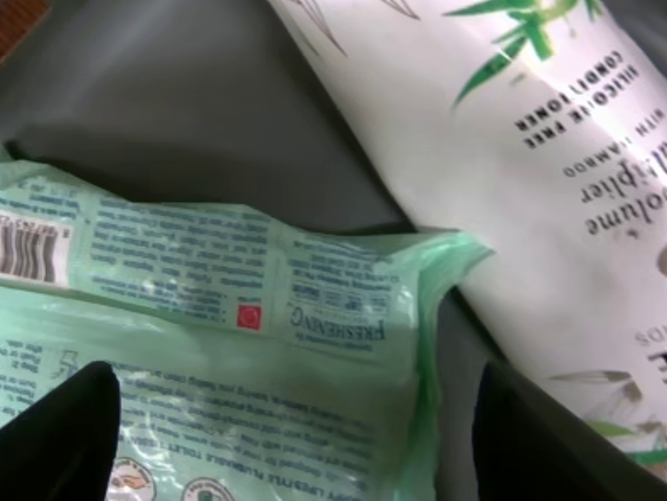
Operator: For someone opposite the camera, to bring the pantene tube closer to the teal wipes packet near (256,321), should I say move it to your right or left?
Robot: right
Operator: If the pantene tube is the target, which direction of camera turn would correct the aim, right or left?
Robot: right
